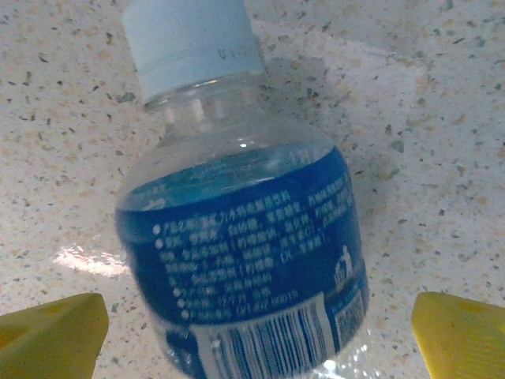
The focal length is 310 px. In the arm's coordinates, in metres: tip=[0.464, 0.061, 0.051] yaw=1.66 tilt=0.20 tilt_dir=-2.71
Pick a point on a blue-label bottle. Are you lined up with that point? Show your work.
Blue-label bottle: at (245, 253)
Spot straight below the gripper: (258, 307)
Offset right in the image: about -0.001 m
Offset up in the image: about 0.031 m
Image right, in the arm's axes = (cos(yaw), sin(yaw)) = (cos(1.66), sin(1.66)) = (-0.089, 0.996)
Image up, in the arm's axes = (-sin(yaw), cos(yaw)) = (-0.996, -0.089)
Move = offset right * image right + offset up * image up = -0.001 * (-0.089, 0.996) + 0.031 * (-0.996, -0.089) = (-0.031, -0.004) m
Goal = tip + move = (0.464, 0.061) + (-0.031, -0.004) = (0.433, 0.057) m
Length of the move = sqrt((-0.031)^2 + (-0.004)^2) = 0.031 m
Lined up (within 0.02 m)? 0.031 >= 0.02, so no
